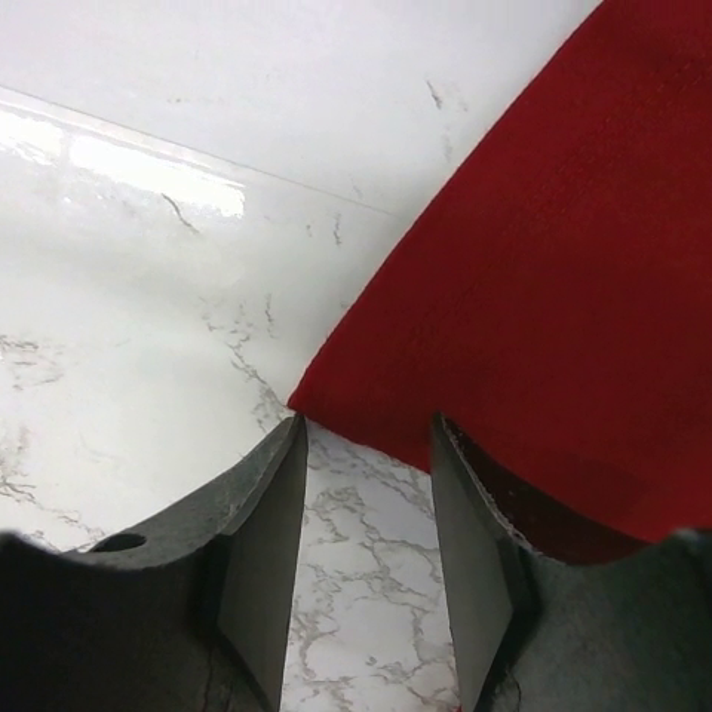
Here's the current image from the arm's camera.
Does the red cloth seen at (x=619, y=295) appear on the left or right relative to the tool tip?
Options: right | left
right
How much approach distance remains between the fingertips and the marble seen at (x=120, y=295)?
Options: 2 centimetres | 3 centimetres
2 centimetres
I'd like the distance from the camera to the red cloth seen at (x=619, y=295).
Options: 6 centimetres | 14 centimetres | 29 centimetres | 61 centimetres
14 centimetres
Camera view: the marble seen at (x=120, y=295) left or right of the gripper?
Options: left | right
left
